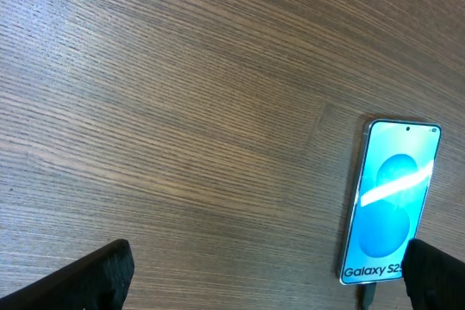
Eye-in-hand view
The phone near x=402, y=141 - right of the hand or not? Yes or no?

Yes

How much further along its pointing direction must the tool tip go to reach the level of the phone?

Still 13.4 cm.

